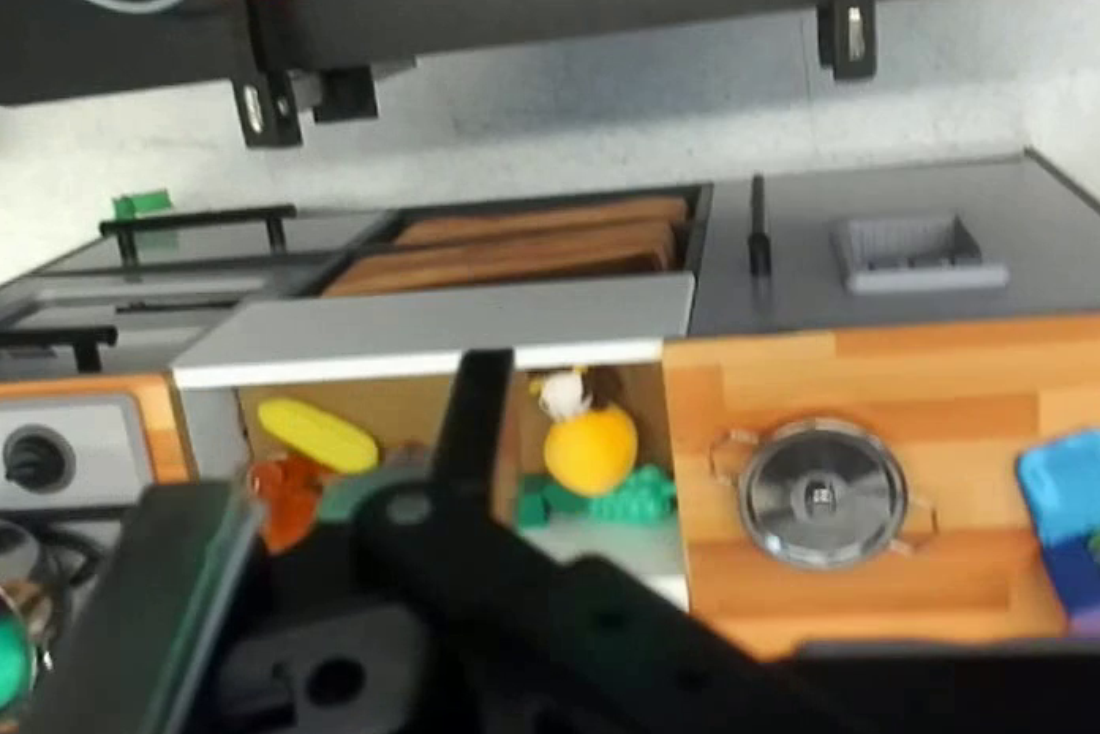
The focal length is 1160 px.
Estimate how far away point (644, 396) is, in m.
0.81
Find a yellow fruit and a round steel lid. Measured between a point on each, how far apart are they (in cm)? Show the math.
Yellow fruit: at (591, 442), depth ≈ 77.1 cm
Round steel lid: at (822, 497), depth ≈ 71.5 cm
Offset in the image plane ≈ 14.7 cm
Depth offset = 77.1 - 71.5 = 5.6 cm
Straight-line distance = √(offset in the image plane² + depth offset²) = √(14.7² + 5.6²) = 15.7 cm
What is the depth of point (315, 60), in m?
0.54
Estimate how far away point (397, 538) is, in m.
0.11
